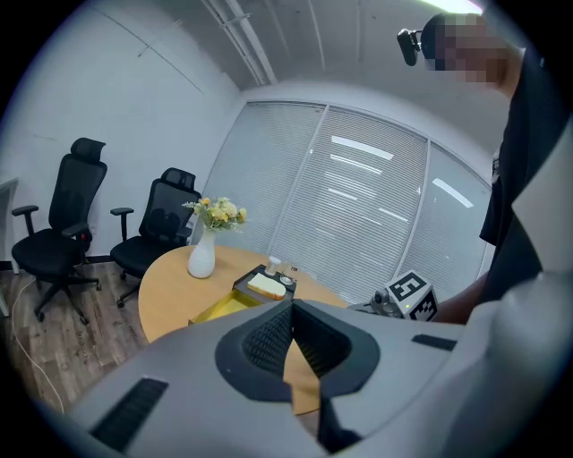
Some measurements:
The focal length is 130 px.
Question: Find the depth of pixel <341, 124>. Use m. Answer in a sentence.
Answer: The depth of pixel <341, 124> is 1.084 metres.

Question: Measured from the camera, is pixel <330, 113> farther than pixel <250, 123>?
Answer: No

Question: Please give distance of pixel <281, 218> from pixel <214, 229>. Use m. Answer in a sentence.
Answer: The distance of pixel <281, 218> from pixel <214, 229> is about 0.806 metres.

